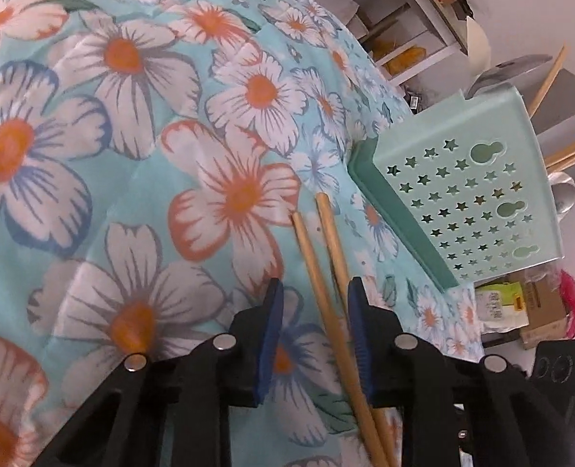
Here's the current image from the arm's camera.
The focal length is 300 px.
**Question:** How far is the surface at (x=503, y=106) away from the surface at (x=475, y=204) (centimetres)? Return JSON.
**Answer:** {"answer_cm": 8.5}

**Question:** What's the range from the camera to the surface at (x=503, y=106) (centimetres)? Return JSON.
**Answer:** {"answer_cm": 13.6}

**Question:** How far apart are the surface at (x=390, y=278) and the surface at (x=134, y=55) in real space, point to point (centimetres)? Return JSON.
**Answer:** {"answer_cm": 19.3}

**Question:** Tell me the distance from the camera to the surface at (x=134, y=55). In centimetres, please. Return JSON.
**Answer:** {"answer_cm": 8.7}

**Question:** Estimate how far from the lens the surface at (x=347, y=327) is. In centimetres, please. Return JSON.
**Answer:** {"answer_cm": 14.1}

**Question:** The surface at (x=485, y=12) or the surface at (x=94, y=269), which one's closer? Return JSON.
**Answer:** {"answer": "surface at (x=94, y=269)"}

